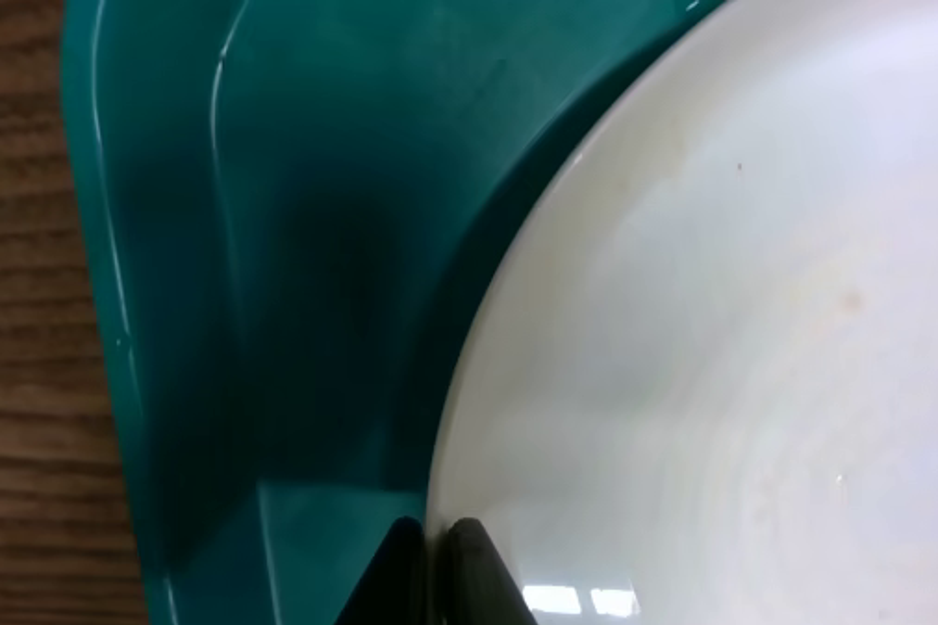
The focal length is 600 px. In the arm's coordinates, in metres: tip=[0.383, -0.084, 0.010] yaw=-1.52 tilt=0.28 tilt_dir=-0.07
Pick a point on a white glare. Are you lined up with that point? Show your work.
White glare: at (547, 599)
Spot straight below the gripper: (427, 505)
Offset right in the picture ≈ 0.019 m
Offset up in the picture ≈ -0.012 m
Picture right, in the arm's axes = (cos(yaw), sin(yaw)) = (cos(-1.52), sin(-1.52)) = (0.051, -0.999)
Picture up, in the arm's axes = (-sin(yaw), cos(yaw)) = (0.999, 0.051)
Move = offset right × picture right + offset up × picture up = 0.019 × (0.051, -0.999) + (-0.012) × (0.999, 0.051) = (-0.011, -0.020) m
Target = tip + move = (0.383, -0.084) + (-0.011, -0.020) = (0.372, -0.104) m
Length of the move = √((-0.011)² + (-0.020)²) = 0.023 m
Lined up (within 0.02 m)? 0.023 ≥ 0.02, so no
